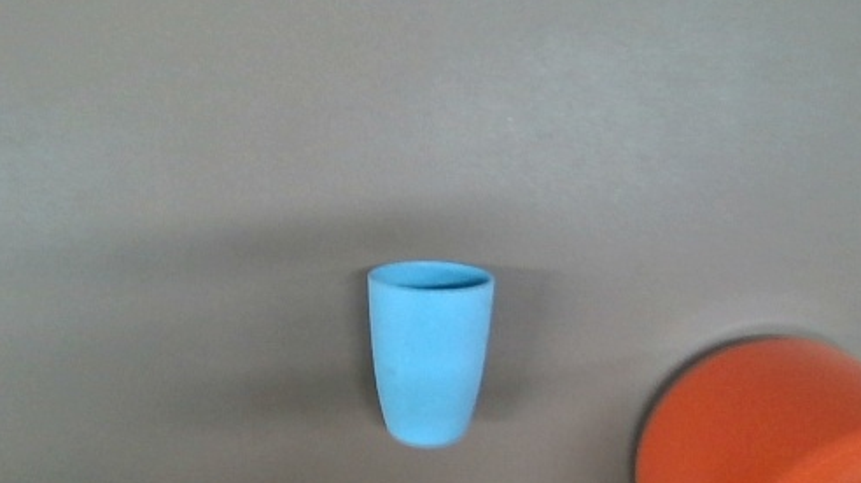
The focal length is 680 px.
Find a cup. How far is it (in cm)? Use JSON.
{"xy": [429, 305], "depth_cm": 38.5}
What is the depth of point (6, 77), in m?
0.429
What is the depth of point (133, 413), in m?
0.483
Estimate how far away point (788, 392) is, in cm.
36.7
